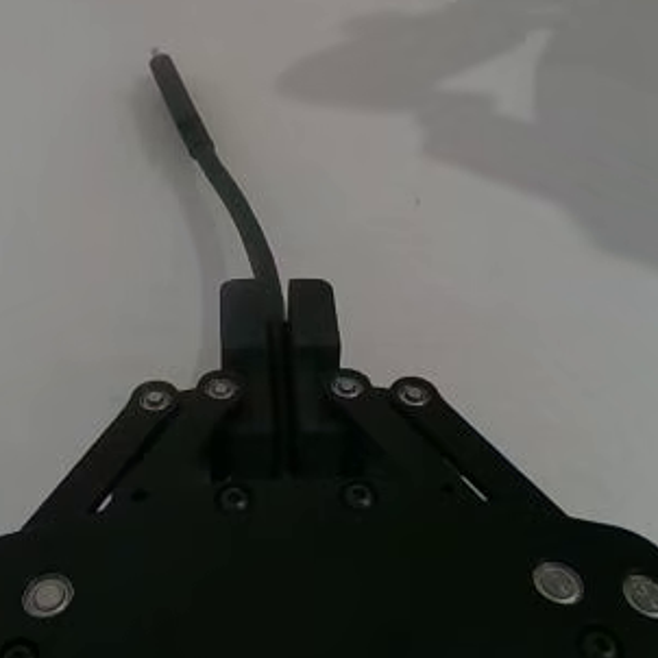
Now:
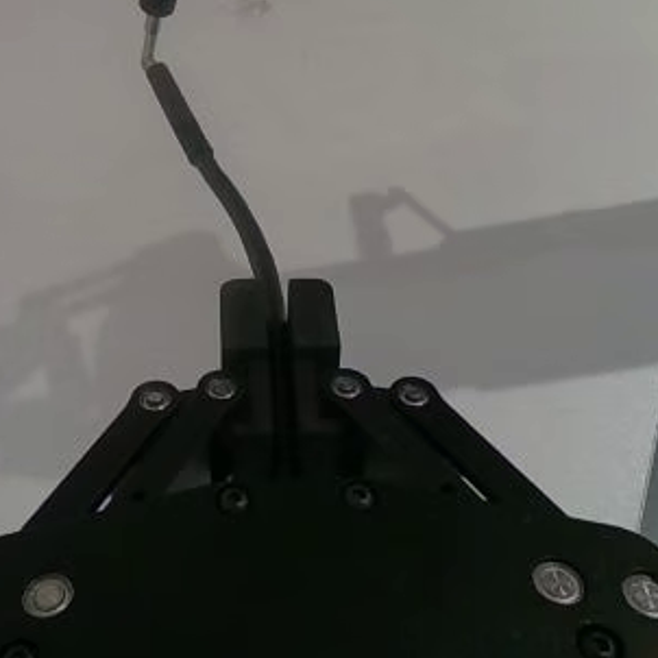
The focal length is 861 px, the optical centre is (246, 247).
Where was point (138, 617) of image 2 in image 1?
on the gripper
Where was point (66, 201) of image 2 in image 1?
[314, 7]
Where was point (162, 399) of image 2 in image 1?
on the gripper
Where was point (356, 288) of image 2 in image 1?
out of view
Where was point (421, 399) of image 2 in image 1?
on the gripper
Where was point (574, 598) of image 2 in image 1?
on the gripper
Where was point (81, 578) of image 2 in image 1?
on the gripper
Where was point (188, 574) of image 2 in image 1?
on the gripper
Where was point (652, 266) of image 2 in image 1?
out of view
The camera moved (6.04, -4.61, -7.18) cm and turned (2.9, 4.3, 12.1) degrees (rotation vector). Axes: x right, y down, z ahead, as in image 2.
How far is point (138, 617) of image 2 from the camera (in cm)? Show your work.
In image 1: it moves with the camera, so can't triangulate
Depth: about 9.9 cm
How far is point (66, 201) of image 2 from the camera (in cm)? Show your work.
In image 1: (314, 7)
Lens distortion: small
Corrected for the turn = (314, 7) rotated by (-2.9, -4.3, -12.1) degrees = (203, 51)
Disparity in y = 51 - 201 = -150 px
Pixels from centre = 51 - 247 = -196 px
Depth = (focal length * move down - pixels from centre * move ahead) / disparity = (861 * (-4.61) - (-196) * (-7.18)) / (-150) = (-3969.21 - 1407.28) / (-150) = -5376.49 / (-150) = 35.8 cm
